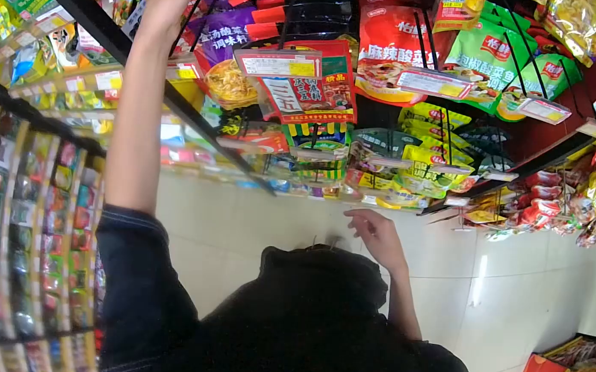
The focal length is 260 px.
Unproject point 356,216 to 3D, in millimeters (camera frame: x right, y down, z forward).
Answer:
(115, 62, 511)

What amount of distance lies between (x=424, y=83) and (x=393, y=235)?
11.60 inches

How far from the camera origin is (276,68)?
0.289 m

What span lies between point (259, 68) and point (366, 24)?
8.65 inches

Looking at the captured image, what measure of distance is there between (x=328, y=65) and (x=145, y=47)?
26.2 cm

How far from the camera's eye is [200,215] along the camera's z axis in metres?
1.549

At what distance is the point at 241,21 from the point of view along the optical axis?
0.409 meters

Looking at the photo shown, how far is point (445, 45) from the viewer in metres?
0.368

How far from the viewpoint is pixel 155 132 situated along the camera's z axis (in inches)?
11.24

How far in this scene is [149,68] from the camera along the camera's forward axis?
0.763ft

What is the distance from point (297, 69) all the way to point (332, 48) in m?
0.090

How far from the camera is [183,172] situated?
156.6 centimetres

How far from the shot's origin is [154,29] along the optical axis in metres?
0.207

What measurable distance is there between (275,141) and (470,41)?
60.3 centimetres

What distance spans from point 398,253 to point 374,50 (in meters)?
0.378

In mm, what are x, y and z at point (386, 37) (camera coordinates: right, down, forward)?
(160, -252, 385)

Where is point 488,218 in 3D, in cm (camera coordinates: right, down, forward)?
(72.7, 14.7, 80.6)

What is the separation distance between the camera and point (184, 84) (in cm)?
55.1
